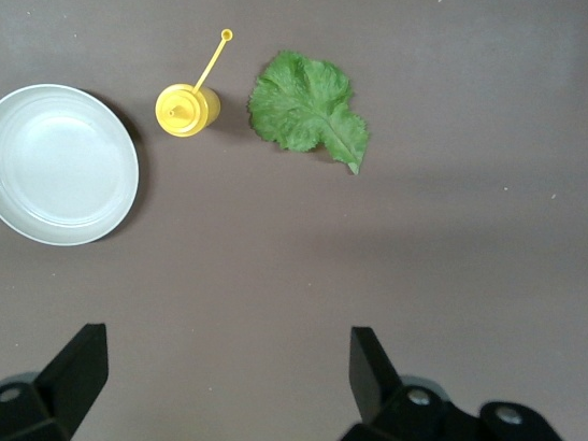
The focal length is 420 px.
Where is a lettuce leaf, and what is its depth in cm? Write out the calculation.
Location: (298, 108)
Edges: (255, 88), (366, 126)
Span in the image = sqrt((366 - 255)^2 + (126 - 88)^2) = 117 px
Actual span: about 14.2 cm
Distance from the camera = focal length * actual span / span in the image = 420 * 14.2 / 117 = 51.0 cm
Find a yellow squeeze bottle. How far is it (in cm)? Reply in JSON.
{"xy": [186, 108], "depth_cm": 36.2}
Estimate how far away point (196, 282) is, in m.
0.56
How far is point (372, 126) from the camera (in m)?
0.52
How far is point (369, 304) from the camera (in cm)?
56.6
